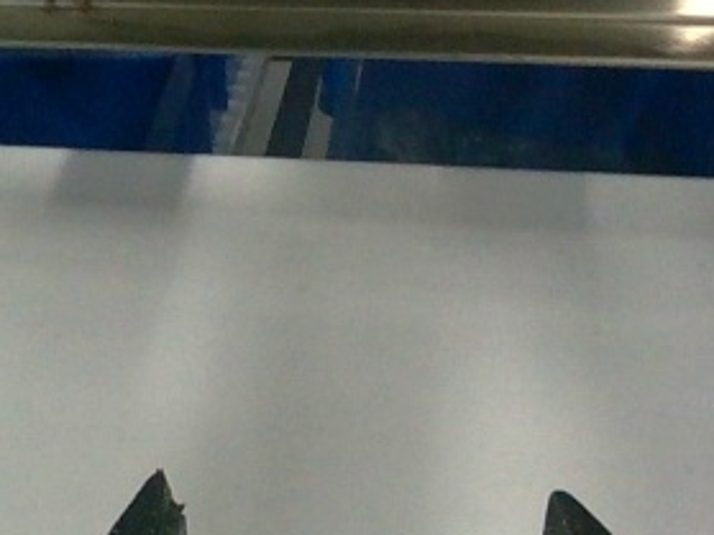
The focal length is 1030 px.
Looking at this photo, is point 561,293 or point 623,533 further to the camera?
point 561,293

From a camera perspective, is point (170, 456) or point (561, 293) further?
point (561, 293)

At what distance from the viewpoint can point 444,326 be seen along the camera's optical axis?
1.242 ft

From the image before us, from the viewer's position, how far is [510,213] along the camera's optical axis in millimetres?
418

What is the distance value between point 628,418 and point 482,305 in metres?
0.066

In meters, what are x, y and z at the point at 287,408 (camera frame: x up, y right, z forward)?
(-0.049, -0.024, 0.353)

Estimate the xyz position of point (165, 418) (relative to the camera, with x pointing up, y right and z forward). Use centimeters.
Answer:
(-5.2, -6.6, 34.9)

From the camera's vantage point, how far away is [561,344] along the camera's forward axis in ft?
1.227

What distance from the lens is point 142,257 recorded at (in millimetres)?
400

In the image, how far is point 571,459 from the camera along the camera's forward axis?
13.44 inches

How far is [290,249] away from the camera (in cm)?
40.3

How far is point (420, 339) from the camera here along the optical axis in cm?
37.5

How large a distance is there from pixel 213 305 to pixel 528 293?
0.118 meters

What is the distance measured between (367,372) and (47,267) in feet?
0.440

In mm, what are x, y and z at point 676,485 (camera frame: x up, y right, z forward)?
(-70, 101, 336)

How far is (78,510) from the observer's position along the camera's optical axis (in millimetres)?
324

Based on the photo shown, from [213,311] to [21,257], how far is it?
0.276ft

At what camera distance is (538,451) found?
1.127ft

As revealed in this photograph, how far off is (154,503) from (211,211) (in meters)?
0.333

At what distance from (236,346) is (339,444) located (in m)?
0.055
